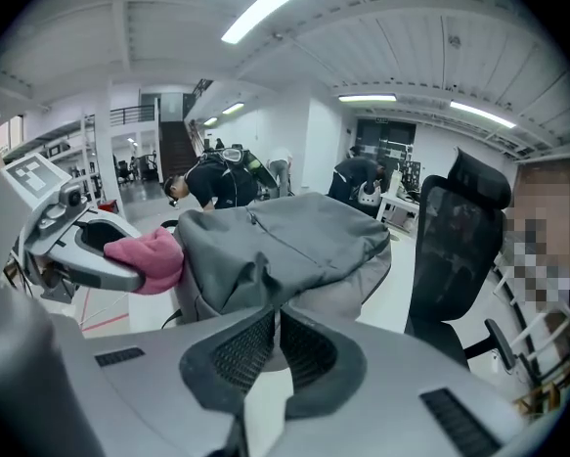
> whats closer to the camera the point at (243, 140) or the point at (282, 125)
the point at (282, 125)
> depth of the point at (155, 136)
3.05 m
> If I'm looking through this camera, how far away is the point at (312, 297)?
0.15 m
